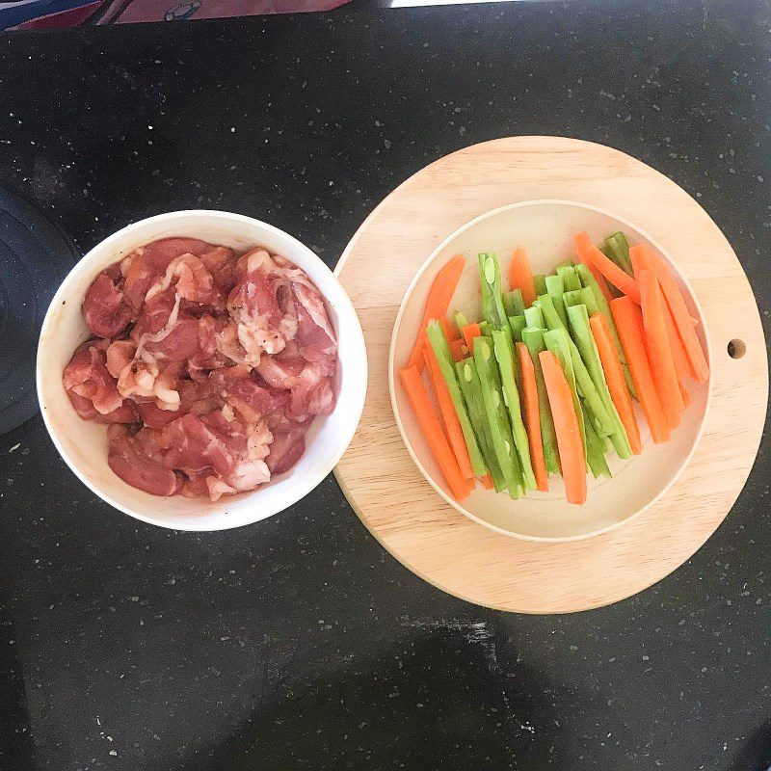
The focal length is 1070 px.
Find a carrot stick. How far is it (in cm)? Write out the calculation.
Pixel: (660, 349)
Edge pixels: (645, 270), (674, 428)
Size in pixels = √((674 − 645)² + (428 − 270)²) = 161 px
Actual size ≈ 9.5 cm
Depth = focal length × actual size / size in pixels = 1070 × 9.5 / 161 = 63.1 cm
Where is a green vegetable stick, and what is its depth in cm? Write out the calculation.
Pixel: (514, 403)
Edge pixels: (498, 330), (531, 488)
Size in pixels = √((531 − 498)² + (488 − 330)²) = 161 px
Actual size ≈ 9.5 cm
Depth = focal length × actual size / size in pixels = 1070 × 9.5 / 161 = 63.1 cm
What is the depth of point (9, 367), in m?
0.64
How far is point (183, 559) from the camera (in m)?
0.68
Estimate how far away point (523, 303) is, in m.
0.65
